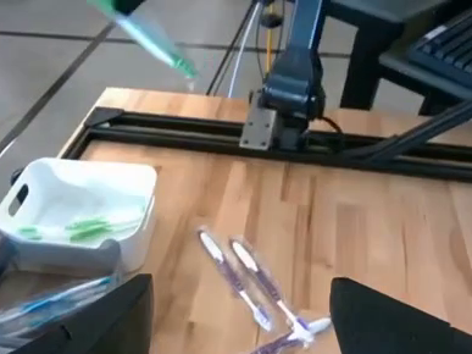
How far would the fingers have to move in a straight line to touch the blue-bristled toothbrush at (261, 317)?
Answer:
388 mm
